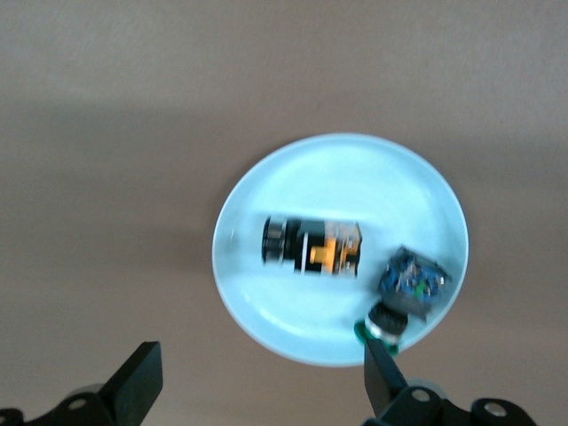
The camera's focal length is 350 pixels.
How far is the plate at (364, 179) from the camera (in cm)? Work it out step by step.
Actual size ≈ 18.4 cm
Opposite edges: (219, 289), (460, 208)
Size in pixels = √((460 - 219)² + (289 - 208)²) = 254 px
Depth = focal length · actual size / size in pixels = 350 · 18.4 / 254 = 25.4 cm
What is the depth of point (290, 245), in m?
0.231
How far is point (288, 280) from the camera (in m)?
0.276
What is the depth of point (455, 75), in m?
0.221
